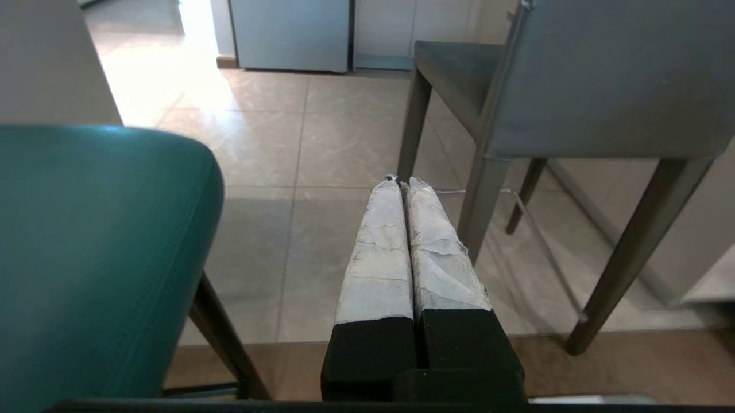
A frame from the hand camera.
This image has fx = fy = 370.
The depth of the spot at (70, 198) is twenty-six centimetres.
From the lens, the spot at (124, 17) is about two hundred eighty-nine centimetres away.
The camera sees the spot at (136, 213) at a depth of twenty-six centimetres.
